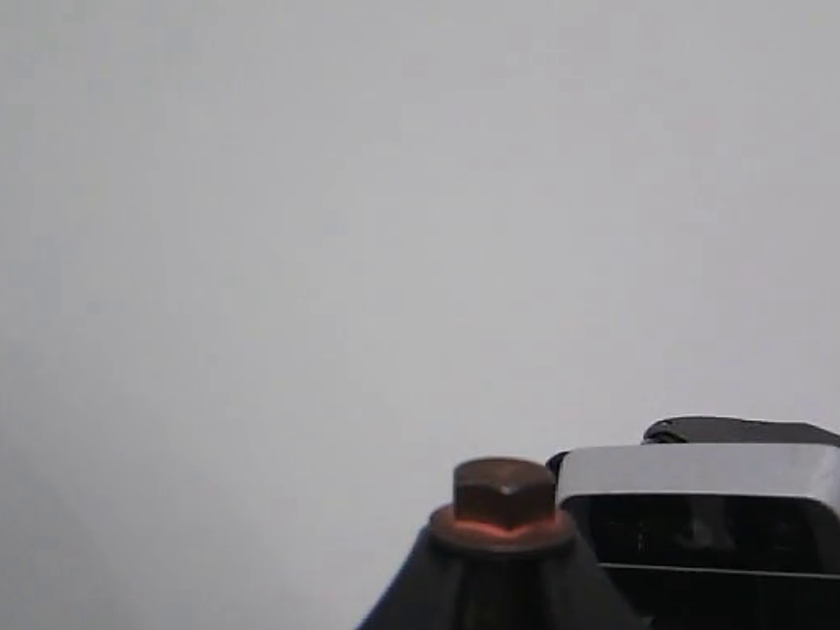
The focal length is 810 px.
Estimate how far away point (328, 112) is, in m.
0.735
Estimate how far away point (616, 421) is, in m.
0.711
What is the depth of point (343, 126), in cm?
73.4
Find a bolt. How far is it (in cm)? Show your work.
Location: (505, 496)
Edges: (452, 493), (554, 493)
Size in the image = 554 - 452 = 102 px
Actual size ≈ 1.3 cm
Depth = focal length × actual size / size in the image = 810 × 1.3 / 102 = 10.3 cm
